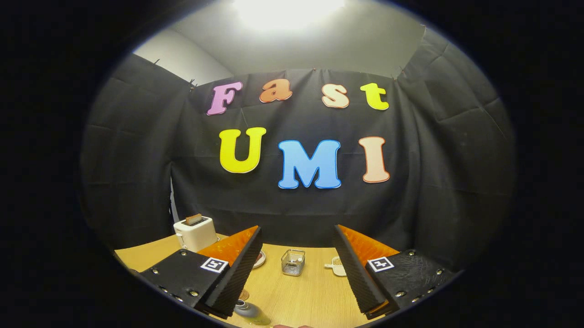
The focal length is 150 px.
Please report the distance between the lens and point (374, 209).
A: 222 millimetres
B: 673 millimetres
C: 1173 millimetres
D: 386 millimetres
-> B: 673 millimetres
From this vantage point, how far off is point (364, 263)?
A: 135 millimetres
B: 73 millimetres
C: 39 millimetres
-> B: 73 millimetres
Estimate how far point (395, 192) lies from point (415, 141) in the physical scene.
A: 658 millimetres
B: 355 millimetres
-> B: 355 millimetres
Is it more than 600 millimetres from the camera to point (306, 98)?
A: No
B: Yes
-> B: Yes
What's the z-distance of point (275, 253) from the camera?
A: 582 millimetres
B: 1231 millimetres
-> A: 582 millimetres
